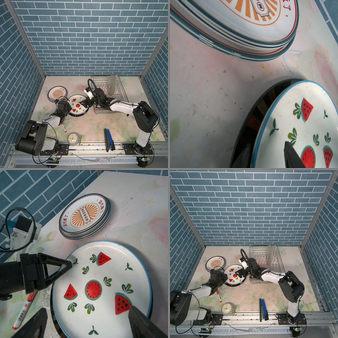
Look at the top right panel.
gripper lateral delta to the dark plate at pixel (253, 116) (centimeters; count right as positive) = -1.4
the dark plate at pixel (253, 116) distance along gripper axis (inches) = 0.7
